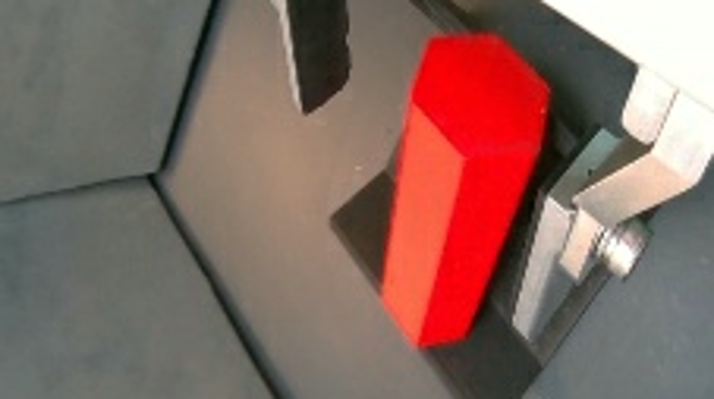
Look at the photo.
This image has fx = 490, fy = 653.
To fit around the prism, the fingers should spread 45 mm.
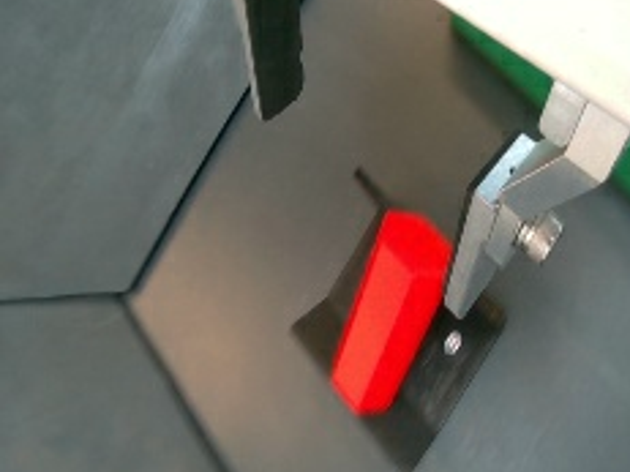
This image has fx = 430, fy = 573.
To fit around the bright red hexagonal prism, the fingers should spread 49 mm.
